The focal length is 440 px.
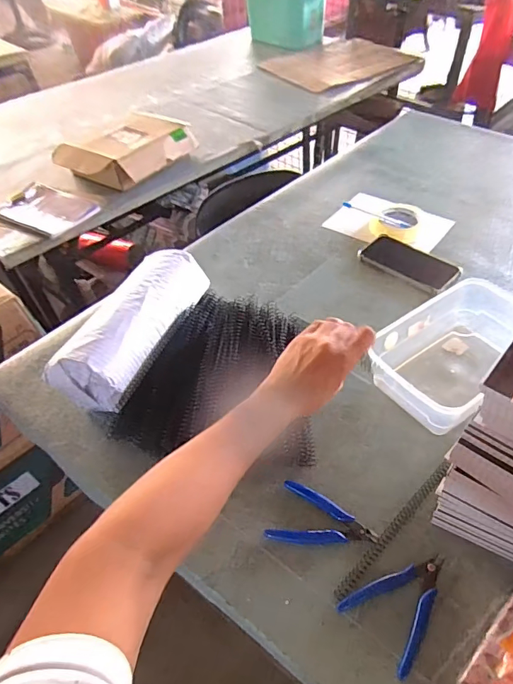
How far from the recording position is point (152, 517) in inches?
12.01

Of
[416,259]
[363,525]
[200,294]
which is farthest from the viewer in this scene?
[416,259]

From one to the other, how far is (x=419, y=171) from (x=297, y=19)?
1.677m

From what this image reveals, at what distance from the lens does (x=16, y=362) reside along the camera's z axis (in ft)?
2.381

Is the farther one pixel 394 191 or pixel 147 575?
pixel 394 191

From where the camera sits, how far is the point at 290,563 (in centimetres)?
43.5

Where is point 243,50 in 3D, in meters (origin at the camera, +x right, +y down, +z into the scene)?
(-0.031, -1.373, 2.520)

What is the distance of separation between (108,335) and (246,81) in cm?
186.1

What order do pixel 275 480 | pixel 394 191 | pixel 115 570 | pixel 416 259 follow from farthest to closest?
pixel 394 191, pixel 416 259, pixel 275 480, pixel 115 570

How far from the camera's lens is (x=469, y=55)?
2.188 meters

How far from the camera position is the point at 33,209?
135.4 cm

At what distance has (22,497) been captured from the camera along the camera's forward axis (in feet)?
4.060

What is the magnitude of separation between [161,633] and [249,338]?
3.139ft

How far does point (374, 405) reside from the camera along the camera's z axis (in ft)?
1.898

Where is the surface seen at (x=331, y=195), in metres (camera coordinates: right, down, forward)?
(0.164, -0.290, 0.986)

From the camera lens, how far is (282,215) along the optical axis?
94.7 cm

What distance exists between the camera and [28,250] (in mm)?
1258

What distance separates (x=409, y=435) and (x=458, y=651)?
0.252 meters

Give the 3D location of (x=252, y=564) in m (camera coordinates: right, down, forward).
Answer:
(-0.005, 0.242, 0.441)

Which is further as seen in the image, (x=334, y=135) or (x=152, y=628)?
(x=334, y=135)

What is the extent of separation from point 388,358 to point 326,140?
2.308m

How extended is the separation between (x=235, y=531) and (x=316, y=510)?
0.312ft

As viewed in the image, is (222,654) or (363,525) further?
(222,654)
